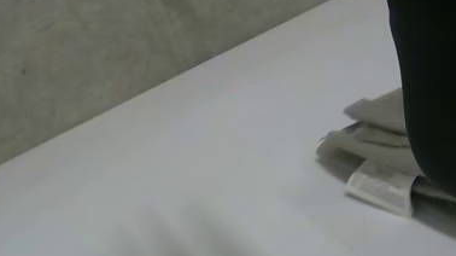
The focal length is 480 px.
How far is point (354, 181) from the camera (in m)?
0.274
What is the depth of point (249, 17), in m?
0.761
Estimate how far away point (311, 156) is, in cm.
34.2
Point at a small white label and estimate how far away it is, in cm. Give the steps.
Location: (375, 184)
Endpoints: (377, 205), (390, 168)
Size in pixels = √((390 − 377)² + (205 − 168)²) = 39 px
Real size ≈ 2.2 cm
Distance = focal length × real size / size in pixels = 480 × 2.2 / 39 = 27.1 cm
